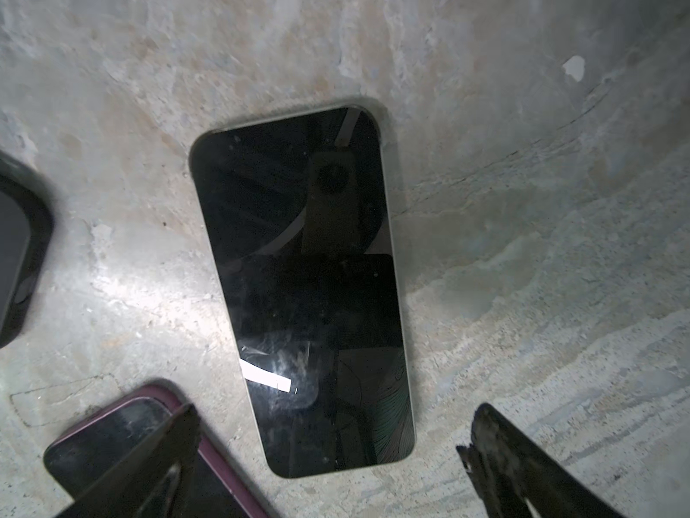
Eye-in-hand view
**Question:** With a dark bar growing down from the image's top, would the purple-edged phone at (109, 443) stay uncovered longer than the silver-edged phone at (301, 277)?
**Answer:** yes

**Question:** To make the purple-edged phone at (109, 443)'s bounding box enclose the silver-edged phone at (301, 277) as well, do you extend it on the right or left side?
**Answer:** right

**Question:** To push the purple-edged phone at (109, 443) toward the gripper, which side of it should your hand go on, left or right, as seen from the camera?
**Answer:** left

